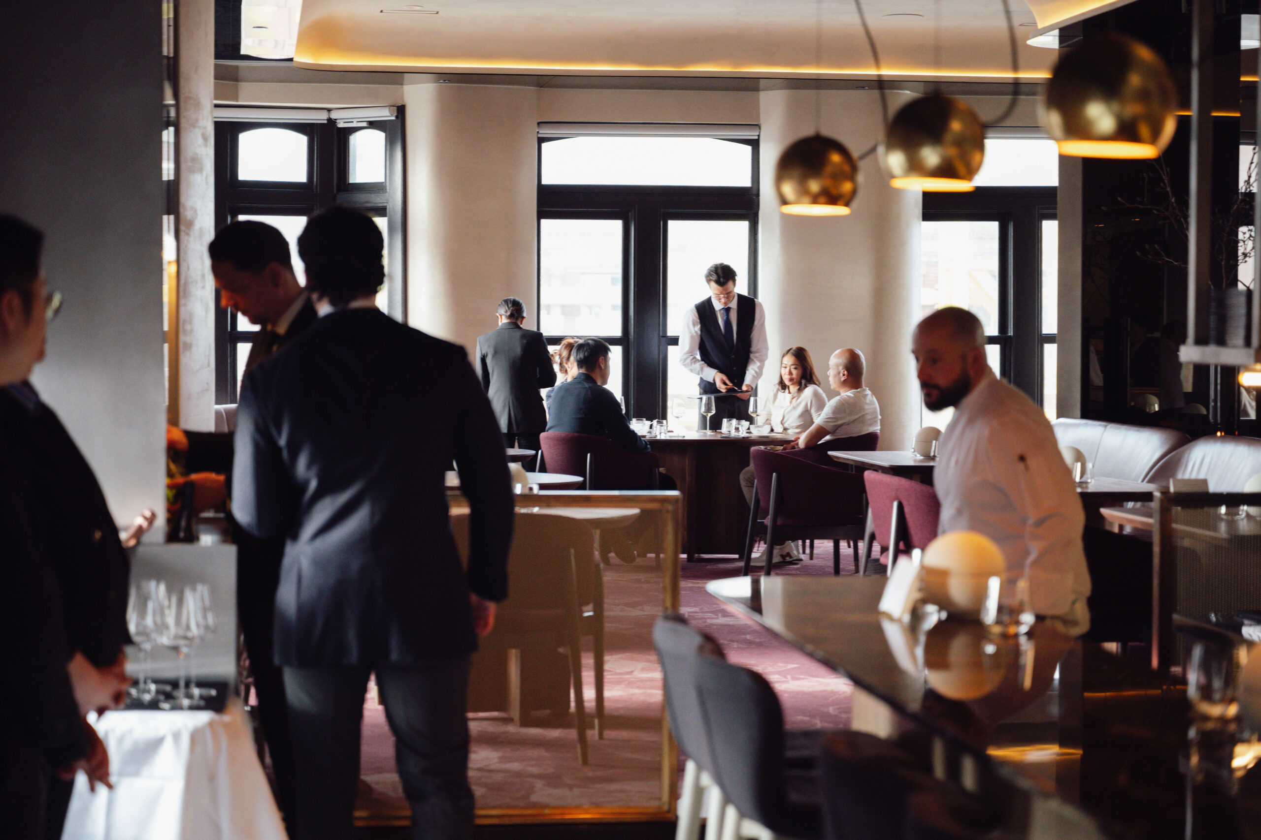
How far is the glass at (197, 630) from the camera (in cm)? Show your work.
Edge pixels: (194, 585), (199, 698)
Real size ≈ 22.7 cm
Apparent size = √((199 - 194)² + (698 - 585)²) = 113 px
Focal length ≈ 2450 px
Distance from the camera = focal length · real size / apparent size = 2450 · 22.7 / 113 = 492.2 cm
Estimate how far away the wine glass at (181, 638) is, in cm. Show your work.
Edge pixels: (189, 584), (180, 708)
Real size ≈ 24.5 cm
Apparent size = √((189 - 180)² + (708 - 584)²) = 124 px
Distance from the camera = focal length · real size / apparent size = 2450 · 24.5 / 124 = 484.1 cm
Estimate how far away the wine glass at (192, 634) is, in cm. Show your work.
Edge pixels: (204, 583), (182, 707)
Real size ≈ 25.4 cm
Apparent size = √((204 - 182)² + (707 - 583)²) = 126 px
Distance from the camera = focal length · real size / apparent size = 2450 · 25.4 / 126 = 493.9 cm
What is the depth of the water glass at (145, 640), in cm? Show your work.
Edge pixels: (145, 581), (145, 704)
Real size ≈ 22.7 cm
Apparent size = 704 - 581 = 123 px
Distance from the camera = focal length · real size / apparent size = 2450 · 22.7 / 123 = 452.2 cm
